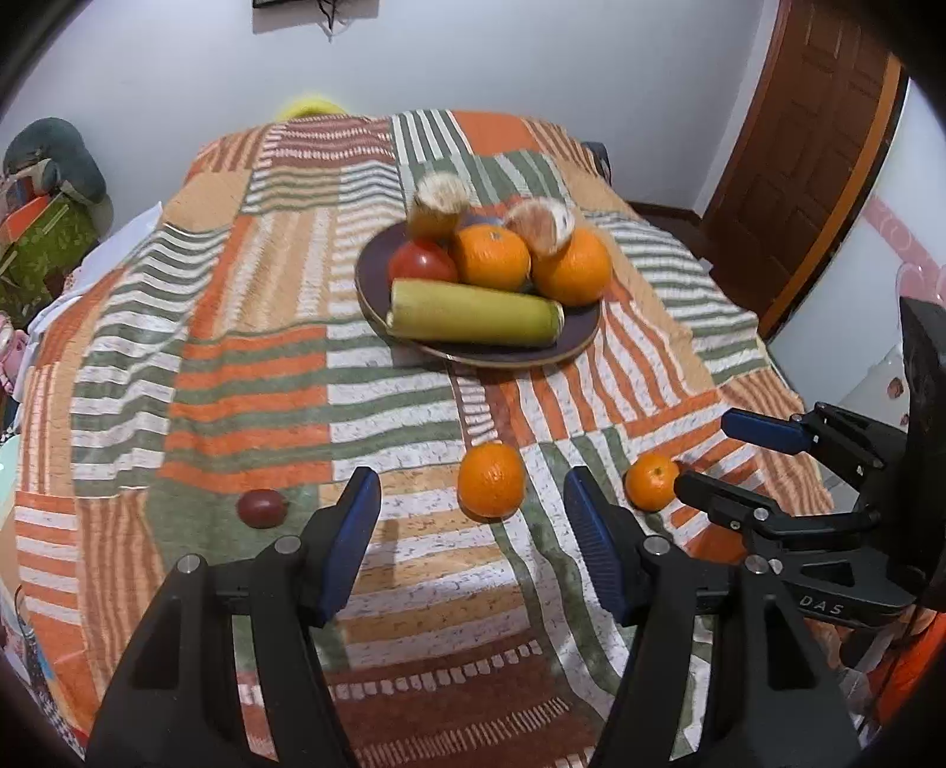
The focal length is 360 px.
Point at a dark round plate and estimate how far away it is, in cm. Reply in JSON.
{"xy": [372, 289], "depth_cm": 24.2}
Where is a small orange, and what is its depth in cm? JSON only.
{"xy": [491, 481], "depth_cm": 15.9}
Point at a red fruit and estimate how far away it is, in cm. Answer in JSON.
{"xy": [421, 260], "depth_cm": 22.2}
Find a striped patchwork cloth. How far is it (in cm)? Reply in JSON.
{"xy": [224, 364], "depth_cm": 20.3}
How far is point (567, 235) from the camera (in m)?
0.230
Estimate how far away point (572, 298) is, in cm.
26.2
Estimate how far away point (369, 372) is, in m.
0.221
